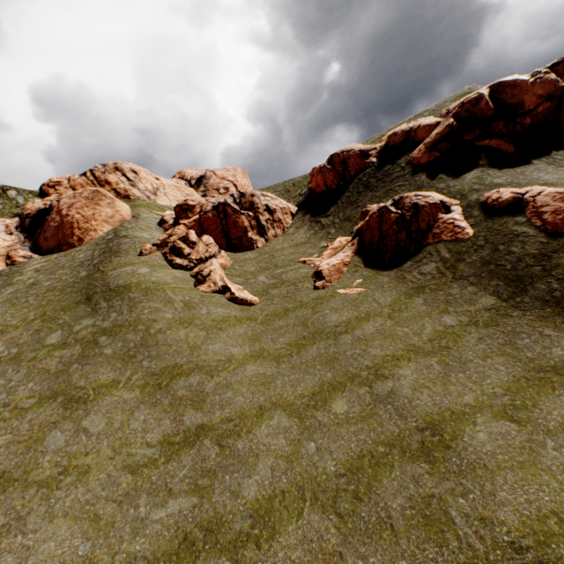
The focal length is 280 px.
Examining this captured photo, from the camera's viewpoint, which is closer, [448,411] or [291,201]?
[448,411]

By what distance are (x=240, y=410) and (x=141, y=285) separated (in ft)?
36.2

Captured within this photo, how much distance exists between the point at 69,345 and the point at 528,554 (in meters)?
18.9

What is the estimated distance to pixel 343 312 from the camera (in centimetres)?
1547

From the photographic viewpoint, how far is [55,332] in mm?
15766

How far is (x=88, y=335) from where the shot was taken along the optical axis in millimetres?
15211

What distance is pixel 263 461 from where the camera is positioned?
31.1 ft

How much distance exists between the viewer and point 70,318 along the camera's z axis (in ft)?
54.4

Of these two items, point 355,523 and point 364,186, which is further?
point 364,186

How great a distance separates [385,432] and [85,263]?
23557mm

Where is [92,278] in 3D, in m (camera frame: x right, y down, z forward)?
(-13.04, -0.21, 19.45)

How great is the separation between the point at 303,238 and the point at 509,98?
59.1ft

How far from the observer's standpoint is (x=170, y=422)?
11.3 metres

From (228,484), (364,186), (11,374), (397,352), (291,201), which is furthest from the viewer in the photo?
(291,201)

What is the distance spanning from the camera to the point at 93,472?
9820 mm

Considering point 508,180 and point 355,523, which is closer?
point 355,523

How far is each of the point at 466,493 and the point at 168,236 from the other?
23.7 metres

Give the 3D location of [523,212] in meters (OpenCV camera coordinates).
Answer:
(12.55, -3.60, 14.69)

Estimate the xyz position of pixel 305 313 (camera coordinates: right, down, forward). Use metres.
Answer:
(1.35, 1.80, 16.27)

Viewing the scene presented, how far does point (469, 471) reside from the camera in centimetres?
773

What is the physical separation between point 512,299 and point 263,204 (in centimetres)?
2190

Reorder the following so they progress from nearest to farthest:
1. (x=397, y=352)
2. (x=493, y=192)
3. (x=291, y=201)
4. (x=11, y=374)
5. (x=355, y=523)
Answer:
(x=355, y=523)
(x=397, y=352)
(x=11, y=374)
(x=493, y=192)
(x=291, y=201)

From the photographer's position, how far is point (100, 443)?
10656 mm
